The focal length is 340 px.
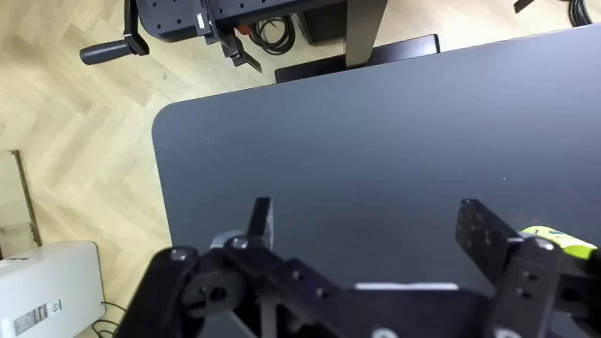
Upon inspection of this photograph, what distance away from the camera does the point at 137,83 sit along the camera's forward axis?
1.502 metres

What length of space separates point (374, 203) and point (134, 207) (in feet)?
4.334

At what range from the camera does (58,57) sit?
1532 mm

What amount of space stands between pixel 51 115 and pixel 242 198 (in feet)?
4.718

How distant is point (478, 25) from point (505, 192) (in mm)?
955

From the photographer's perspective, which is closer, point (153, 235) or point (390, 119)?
point (390, 119)

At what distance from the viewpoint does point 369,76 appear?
1.840ft

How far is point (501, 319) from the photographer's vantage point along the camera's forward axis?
0.074 metres

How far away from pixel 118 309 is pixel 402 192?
5.192 feet

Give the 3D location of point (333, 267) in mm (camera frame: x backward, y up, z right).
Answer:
(-596, -167, 54)

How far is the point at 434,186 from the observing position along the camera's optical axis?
1.852 feet

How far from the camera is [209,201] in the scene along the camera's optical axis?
0.611 m

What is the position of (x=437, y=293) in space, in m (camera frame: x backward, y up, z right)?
(-0.095, -0.034, 0.038)

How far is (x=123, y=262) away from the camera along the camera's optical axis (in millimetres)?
1588

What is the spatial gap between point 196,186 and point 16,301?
111.1 centimetres

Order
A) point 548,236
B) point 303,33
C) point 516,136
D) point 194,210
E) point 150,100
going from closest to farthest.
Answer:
1. point 548,236
2. point 516,136
3. point 194,210
4. point 303,33
5. point 150,100

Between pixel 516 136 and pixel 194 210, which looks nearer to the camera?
pixel 516 136

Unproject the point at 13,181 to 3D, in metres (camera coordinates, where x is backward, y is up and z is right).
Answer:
(-1.590, -0.051, -1.330)

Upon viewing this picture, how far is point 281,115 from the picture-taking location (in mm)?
582

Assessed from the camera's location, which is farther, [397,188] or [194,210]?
[194,210]

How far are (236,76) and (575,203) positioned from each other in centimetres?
123.3

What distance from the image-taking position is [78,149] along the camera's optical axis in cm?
156.3

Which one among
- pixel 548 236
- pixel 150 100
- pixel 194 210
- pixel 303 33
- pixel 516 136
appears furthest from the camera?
pixel 150 100
